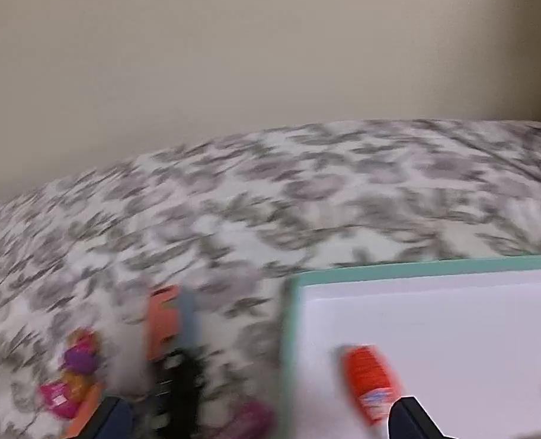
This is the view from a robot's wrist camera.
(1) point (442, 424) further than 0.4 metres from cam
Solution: no
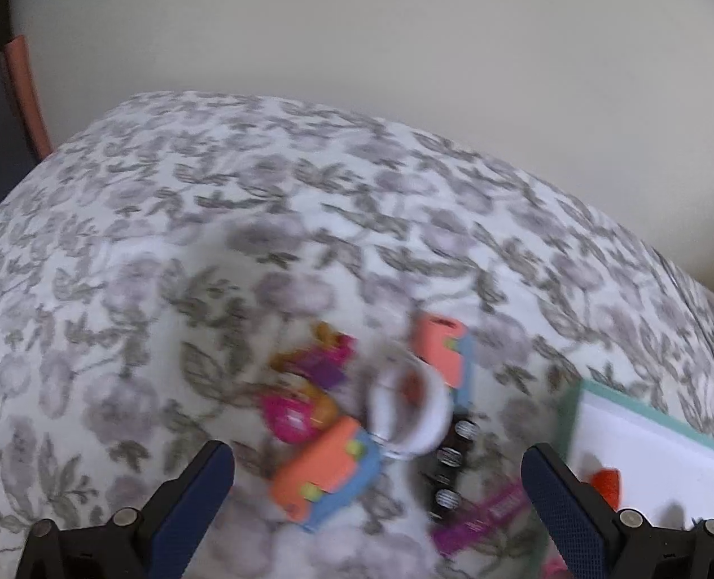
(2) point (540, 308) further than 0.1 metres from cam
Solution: yes
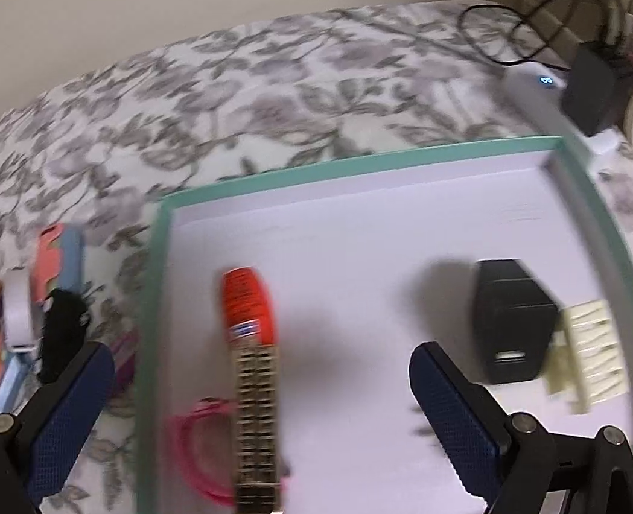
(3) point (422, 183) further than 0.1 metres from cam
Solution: yes
